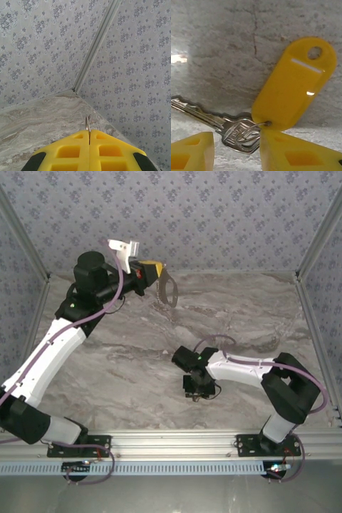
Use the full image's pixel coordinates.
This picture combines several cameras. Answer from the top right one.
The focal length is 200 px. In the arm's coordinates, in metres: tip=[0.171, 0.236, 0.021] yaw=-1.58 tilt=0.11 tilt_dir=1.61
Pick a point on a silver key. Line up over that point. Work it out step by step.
Silver key: pixel (202, 115)
Going straight down, the gripper lands at: (238, 125)
Error right in the picture ~ -0.017 m
Error up in the picture ~ 0.005 m
Picture right, in the arm's axes = (cos(yaw), sin(yaw)) = (cos(-1.58), sin(-1.58)) = (-0.009, -1.000)
Picture up, in the arm's axes = (-sin(yaw), cos(yaw)) = (1.000, -0.009)
Move = error right * picture right + error up * picture up = -0.017 * (-0.009, -1.000) + 0.005 * (1.000, -0.009) = (0.005, 0.017) m
Goal = tip + move = (0.171, 0.236) + (0.005, 0.017) = (0.176, 0.253) m
Distance to move = sqrt(0.005**2 + 0.017**2) = 0.018 m
Lined up already (within 0.02 m)? 0.018 < 0.02, so yes
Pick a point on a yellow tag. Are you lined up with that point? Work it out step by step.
Yellow tag: pixel (296, 81)
Going straight down, the gripper lands at: (238, 125)
Error right in the picture ~ 0.025 m
Error up in the picture ~ 0.028 m
Picture right, in the arm's axes = (cos(yaw), sin(yaw)) = (cos(-1.58), sin(-1.58)) = (-0.009, -1.000)
Picture up, in the arm's axes = (-sin(yaw), cos(yaw)) = (1.000, -0.009)
Move = error right * picture right + error up * picture up = 0.025 * (-0.009, -1.000) + 0.028 * (1.000, -0.009) = (0.028, -0.025) m
Goal = tip + move = (0.171, 0.236) + (0.028, -0.025) = (0.199, 0.211) m
Distance to move = sqrt(0.028**2 + (-0.025)**2) = 0.038 m
Lined up (within 0.02 m)? 0.038 >= 0.02, so no
